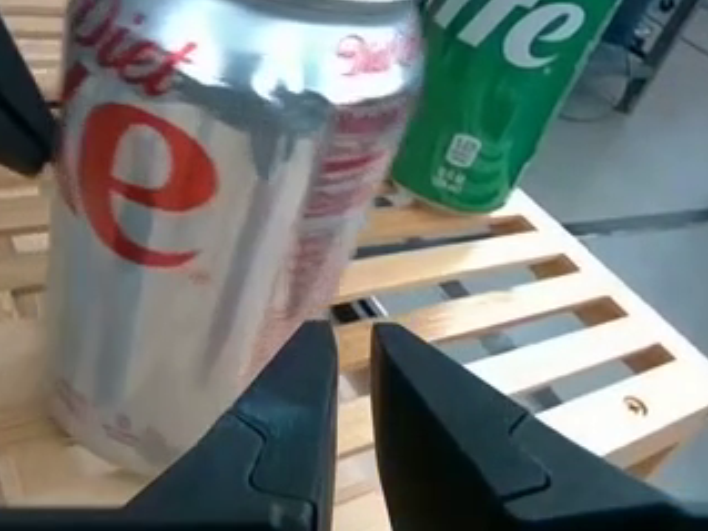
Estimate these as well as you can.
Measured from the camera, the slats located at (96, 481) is 0.168 metres away.
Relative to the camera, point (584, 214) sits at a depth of 2.604 metres.
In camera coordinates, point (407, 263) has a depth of 0.275 metres.
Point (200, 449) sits 0.068 metres from the camera.
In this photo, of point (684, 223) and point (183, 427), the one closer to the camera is point (183, 427).
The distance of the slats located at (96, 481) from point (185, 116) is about 0.100 metres.
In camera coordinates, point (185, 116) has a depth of 0.111 metres.
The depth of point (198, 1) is 0.107 metres.
